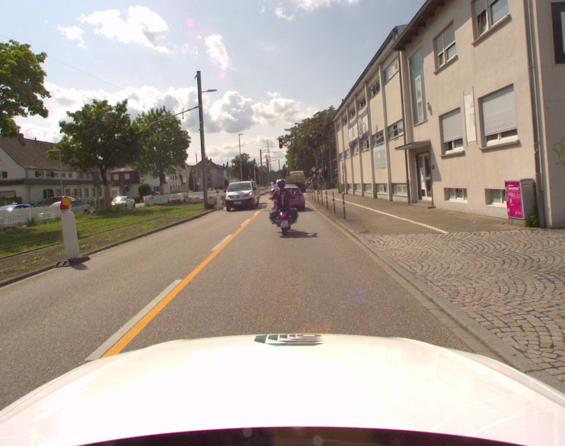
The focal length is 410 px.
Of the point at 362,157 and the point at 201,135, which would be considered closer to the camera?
the point at 201,135

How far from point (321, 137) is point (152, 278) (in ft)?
232

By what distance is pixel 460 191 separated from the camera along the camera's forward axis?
14.8 metres

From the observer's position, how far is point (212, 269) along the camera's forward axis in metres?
7.43

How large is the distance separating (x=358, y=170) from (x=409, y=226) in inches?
879

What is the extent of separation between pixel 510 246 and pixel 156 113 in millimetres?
49273

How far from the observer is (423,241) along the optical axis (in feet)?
30.4

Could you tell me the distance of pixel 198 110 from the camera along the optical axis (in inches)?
1153

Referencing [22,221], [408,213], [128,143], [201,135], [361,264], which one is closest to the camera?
[361,264]

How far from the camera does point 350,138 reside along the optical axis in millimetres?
35206

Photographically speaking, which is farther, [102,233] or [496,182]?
[102,233]

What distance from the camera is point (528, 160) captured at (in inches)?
394

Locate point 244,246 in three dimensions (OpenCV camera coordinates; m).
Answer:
(-0.92, 0.53, 9.96)

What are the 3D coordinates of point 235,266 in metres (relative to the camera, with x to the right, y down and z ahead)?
(-0.86, 0.76, 7.63)

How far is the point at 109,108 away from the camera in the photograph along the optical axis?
33181 millimetres

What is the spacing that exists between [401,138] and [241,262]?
15.1 metres

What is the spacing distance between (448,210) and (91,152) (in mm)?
28860

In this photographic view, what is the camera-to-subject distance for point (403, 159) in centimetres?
2057

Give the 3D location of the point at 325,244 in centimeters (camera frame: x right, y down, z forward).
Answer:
(106, 48, 1010)

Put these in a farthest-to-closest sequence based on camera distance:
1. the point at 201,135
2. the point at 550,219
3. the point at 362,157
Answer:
1. the point at 362,157
2. the point at 201,135
3. the point at 550,219

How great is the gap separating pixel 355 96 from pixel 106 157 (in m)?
20.9

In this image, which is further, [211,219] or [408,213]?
[211,219]

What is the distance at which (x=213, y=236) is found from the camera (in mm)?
12839
